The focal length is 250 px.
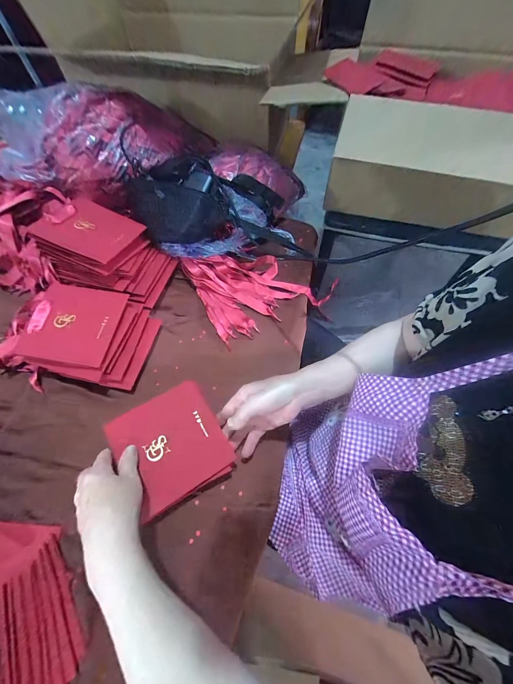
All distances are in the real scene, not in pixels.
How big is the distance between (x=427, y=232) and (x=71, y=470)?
37.08 inches

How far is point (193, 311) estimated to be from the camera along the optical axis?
1.681ft

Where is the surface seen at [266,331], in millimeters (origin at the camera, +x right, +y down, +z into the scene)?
(19, -20, 493)

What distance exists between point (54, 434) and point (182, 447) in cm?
21.9

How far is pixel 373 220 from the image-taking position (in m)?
0.70

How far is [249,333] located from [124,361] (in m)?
0.23

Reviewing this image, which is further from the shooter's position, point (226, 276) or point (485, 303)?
point (226, 276)

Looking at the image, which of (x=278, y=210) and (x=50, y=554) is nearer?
(x=50, y=554)

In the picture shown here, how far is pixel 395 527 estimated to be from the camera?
206 mm

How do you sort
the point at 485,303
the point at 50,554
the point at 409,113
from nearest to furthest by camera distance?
the point at 485,303, the point at 50,554, the point at 409,113

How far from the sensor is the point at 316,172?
1.55 metres

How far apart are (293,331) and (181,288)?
0.26 metres

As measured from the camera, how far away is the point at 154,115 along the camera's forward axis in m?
0.58

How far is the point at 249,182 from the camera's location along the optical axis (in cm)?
51.9

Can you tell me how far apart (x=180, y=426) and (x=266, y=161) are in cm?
61.0

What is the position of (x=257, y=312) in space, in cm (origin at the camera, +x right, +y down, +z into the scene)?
(0.1, -6.0, 50.7)

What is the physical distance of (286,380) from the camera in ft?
1.14

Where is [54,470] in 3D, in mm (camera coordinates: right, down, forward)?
(-300, 191, 375)

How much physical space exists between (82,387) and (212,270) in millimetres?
325

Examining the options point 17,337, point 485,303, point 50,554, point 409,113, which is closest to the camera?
point 485,303

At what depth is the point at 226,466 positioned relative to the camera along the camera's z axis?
0.36m

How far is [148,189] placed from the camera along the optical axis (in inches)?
20.73

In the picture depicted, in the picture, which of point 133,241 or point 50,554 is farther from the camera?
point 133,241
